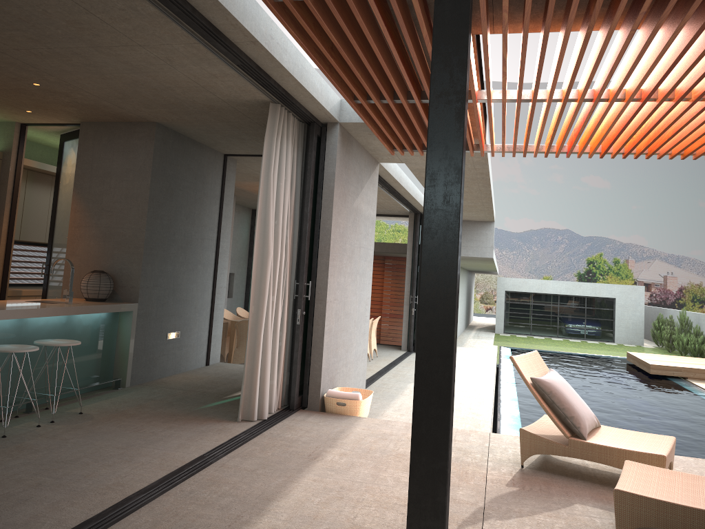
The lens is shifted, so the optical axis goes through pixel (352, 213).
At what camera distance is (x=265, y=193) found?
5.69 m

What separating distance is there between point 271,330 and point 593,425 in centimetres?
288

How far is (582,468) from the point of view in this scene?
15.6ft

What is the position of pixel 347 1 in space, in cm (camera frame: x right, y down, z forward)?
(-3, -109, 314)

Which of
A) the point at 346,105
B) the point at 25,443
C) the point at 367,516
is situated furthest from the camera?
the point at 346,105

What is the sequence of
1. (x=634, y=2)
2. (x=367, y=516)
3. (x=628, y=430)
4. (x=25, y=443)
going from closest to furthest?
(x=634, y=2)
(x=367, y=516)
(x=25, y=443)
(x=628, y=430)

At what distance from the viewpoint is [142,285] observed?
6.79 metres

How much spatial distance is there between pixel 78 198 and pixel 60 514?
453cm

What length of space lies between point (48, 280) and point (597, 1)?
23.5 ft

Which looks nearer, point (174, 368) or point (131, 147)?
point (131, 147)

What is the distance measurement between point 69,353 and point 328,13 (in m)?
4.36

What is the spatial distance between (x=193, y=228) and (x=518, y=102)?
4725mm

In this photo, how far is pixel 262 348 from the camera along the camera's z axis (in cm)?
562

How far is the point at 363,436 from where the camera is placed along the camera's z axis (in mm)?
5277

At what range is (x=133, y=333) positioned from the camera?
6.65 metres

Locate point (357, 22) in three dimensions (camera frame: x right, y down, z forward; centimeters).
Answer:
(3, -116, 371)

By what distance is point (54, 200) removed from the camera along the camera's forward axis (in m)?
7.84

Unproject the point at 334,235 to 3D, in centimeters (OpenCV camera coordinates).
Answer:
(-19, 23, 643)

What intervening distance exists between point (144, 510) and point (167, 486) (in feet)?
1.15

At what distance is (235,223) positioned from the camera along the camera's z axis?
15.3 m

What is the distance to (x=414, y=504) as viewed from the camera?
194 centimetres

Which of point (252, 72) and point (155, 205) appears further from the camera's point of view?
point (155, 205)
